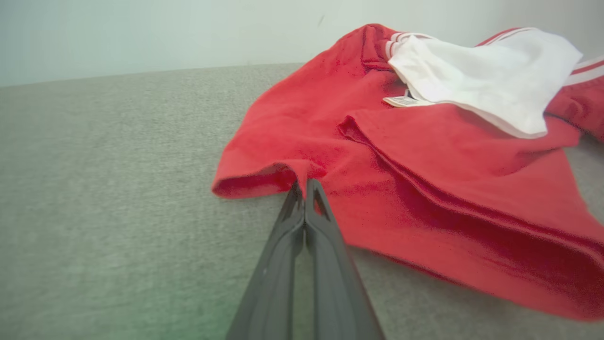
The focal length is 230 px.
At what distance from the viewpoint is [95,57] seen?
316mm

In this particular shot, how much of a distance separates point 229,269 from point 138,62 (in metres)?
0.403

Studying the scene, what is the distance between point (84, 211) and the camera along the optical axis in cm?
9.2

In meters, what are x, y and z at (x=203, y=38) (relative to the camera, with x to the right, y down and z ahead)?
(-0.154, -0.217, 0.338)

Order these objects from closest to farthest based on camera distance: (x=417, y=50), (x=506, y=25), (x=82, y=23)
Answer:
1. (x=417, y=50)
2. (x=82, y=23)
3. (x=506, y=25)

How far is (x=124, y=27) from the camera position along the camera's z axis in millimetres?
301

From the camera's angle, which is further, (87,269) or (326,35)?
(326,35)

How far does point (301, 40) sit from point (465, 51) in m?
0.269

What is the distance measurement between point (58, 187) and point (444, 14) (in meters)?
0.574

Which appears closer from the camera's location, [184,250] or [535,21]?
[184,250]

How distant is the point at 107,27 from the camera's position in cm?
29.5

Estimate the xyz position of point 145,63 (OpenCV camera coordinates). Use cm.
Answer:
(-24.7, -18.2, 34.1)

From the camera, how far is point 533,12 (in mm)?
438

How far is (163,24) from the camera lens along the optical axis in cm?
31.2

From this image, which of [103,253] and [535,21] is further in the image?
[535,21]

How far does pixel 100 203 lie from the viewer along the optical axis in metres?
0.097

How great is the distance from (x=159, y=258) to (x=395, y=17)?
1.603ft

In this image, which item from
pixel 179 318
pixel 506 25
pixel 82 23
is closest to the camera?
pixel 179 318

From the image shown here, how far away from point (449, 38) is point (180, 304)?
0.594 m

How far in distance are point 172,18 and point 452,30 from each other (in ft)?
1.628

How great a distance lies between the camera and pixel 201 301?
75 mm

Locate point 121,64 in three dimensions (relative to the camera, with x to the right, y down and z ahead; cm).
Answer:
(-28.0, -17.8, 33.2)

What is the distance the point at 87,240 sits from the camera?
0.272 ft
